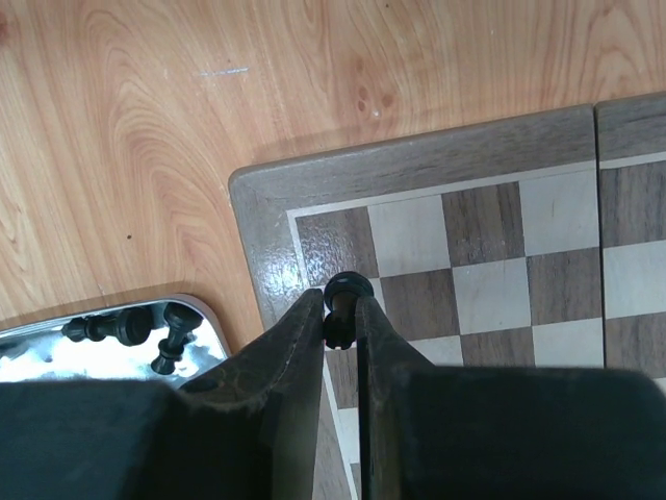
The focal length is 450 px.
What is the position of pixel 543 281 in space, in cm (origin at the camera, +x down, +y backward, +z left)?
(1.3, -17.6, -8.6)

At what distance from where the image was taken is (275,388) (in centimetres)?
7.3

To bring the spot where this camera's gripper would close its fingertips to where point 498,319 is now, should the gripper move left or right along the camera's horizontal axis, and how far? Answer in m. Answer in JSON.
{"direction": "right", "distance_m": 0.067}

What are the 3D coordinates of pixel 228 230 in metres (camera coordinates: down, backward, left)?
(-0.009, -0.217, 0.050)

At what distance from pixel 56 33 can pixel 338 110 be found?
0.426 ft

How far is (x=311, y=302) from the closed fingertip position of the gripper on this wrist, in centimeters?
1.8

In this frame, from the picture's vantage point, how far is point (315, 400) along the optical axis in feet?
0.384

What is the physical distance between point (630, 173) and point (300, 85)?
0.136 m

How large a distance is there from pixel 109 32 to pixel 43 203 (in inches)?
3.52

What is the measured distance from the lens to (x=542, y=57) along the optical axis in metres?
0.177

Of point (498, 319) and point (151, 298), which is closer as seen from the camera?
point (498, 319)

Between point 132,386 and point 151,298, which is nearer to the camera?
point 132,386

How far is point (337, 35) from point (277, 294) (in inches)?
4.41

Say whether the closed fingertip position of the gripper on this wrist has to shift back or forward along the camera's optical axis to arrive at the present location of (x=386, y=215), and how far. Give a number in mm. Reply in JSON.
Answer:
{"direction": "forward", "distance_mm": 29}

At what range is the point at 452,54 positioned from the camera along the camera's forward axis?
181mm

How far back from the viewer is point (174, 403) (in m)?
0.039

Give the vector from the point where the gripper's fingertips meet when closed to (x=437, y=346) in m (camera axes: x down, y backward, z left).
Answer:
(0.024, -0.042, -0.043)

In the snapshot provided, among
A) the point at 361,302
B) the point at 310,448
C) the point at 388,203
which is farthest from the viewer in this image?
the point at 388,203

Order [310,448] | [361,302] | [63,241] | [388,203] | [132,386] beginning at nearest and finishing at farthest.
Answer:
[132,386]
[310,448]
[361,302]
[388,203]
[63,241]

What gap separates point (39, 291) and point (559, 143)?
0.259 metres

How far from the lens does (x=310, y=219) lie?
18.4cm

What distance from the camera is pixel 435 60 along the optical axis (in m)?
0.183

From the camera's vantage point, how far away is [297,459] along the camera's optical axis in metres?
0.086

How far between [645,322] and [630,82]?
98 millimetres

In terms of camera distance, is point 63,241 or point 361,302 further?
point 63,241

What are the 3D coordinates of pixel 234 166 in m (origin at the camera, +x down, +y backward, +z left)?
(-0.039, -0.208, 0.045)

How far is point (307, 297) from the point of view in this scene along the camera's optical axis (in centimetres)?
14.2
